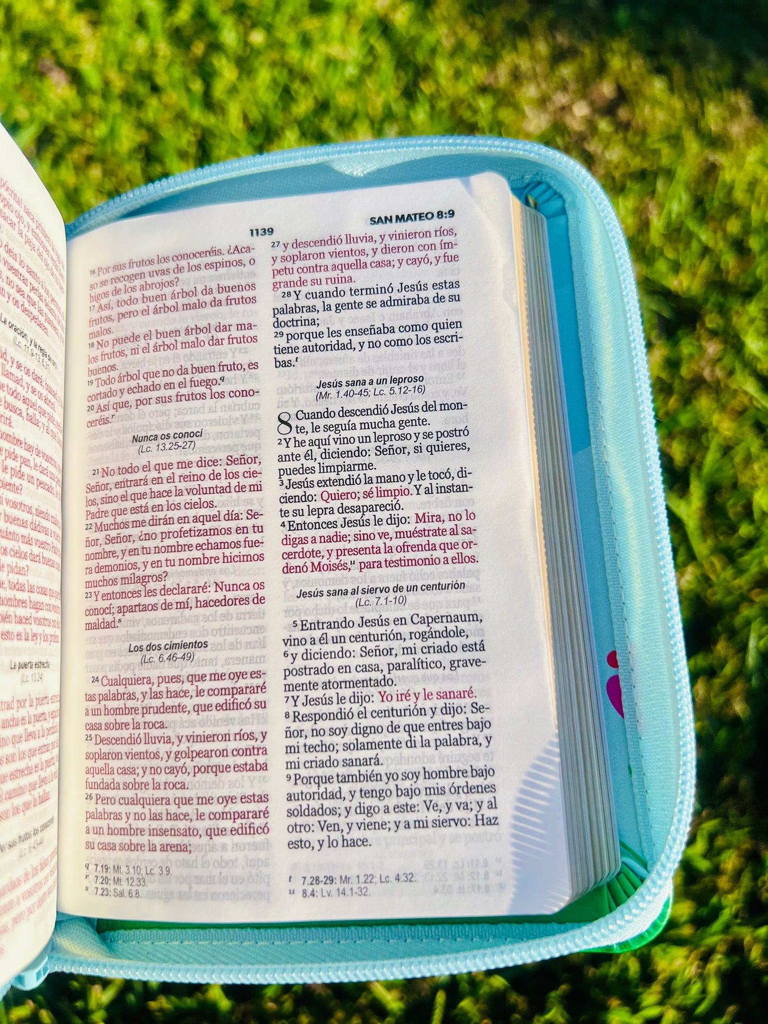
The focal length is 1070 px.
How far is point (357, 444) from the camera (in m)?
0.249
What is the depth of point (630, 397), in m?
0.253
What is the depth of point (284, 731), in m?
0.240
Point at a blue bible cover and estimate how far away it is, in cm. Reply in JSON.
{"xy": [609, 580], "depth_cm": 25.6}
